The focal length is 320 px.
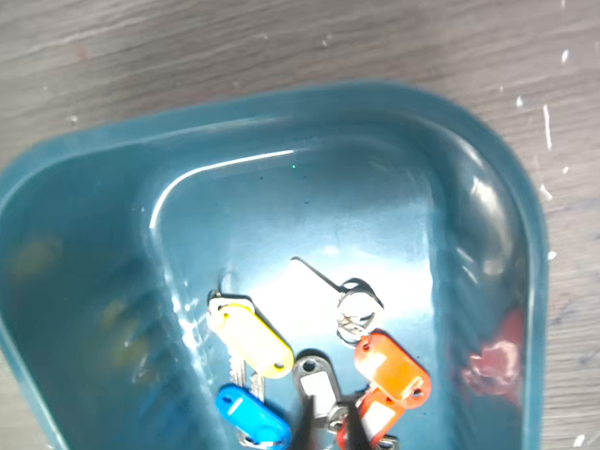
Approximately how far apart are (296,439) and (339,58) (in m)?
0.12

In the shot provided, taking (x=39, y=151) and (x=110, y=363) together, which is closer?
(x=39, y=151)

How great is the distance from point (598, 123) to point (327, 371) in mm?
165

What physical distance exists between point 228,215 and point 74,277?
60mm

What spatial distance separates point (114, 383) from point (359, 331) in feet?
0.36

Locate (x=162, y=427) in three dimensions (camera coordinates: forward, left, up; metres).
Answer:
(0.162, 0.063, -0.090)

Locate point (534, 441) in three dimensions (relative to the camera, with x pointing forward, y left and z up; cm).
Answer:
(9.2, -7.3, -6.3)

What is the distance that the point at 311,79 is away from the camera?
0.441ft

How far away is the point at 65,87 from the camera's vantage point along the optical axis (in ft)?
0.52

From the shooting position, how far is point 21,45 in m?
0.15

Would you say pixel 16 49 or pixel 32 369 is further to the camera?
pixel 16 49

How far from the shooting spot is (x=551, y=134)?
0.12m

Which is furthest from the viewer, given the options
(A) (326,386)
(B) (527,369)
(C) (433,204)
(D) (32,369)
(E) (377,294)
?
(A) (326,386)

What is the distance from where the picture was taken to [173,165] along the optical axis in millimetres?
150

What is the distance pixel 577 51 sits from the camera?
0.11m

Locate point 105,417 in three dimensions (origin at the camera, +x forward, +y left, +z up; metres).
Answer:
(0.136, 0.074, -0.070)

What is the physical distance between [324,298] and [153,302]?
8.2 cm

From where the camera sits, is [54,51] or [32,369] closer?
[32,369]

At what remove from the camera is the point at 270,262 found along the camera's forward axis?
16.2cm

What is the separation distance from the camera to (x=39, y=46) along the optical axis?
15.3cm

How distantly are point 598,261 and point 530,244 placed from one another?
10.1 cm

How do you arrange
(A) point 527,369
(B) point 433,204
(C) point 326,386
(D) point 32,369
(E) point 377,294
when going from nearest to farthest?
(A) point 527,369 < (D) point 32,369 < (B) point 433,204 < (E) point 377,294 < (C) point 326,386

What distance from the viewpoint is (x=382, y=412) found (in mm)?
175
